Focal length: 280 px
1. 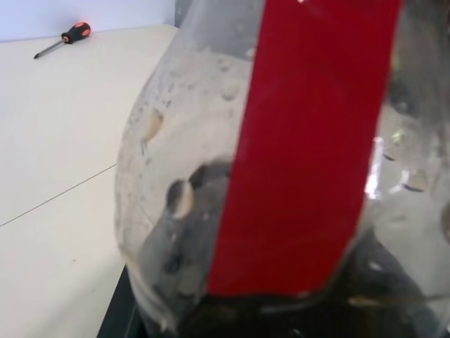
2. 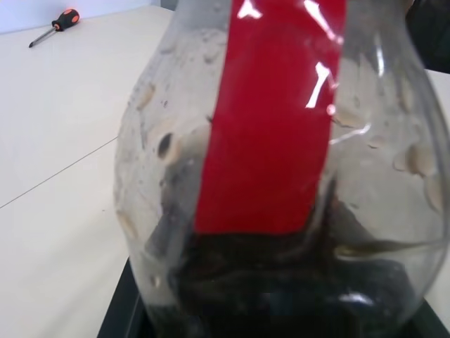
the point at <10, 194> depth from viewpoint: 9 inches.
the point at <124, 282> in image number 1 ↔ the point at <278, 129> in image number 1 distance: 3 inches.
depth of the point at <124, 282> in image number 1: 3 inches.
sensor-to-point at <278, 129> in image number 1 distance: 4 inches.
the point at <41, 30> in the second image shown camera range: 21 inches.
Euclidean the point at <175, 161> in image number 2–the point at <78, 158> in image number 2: 6 inches.
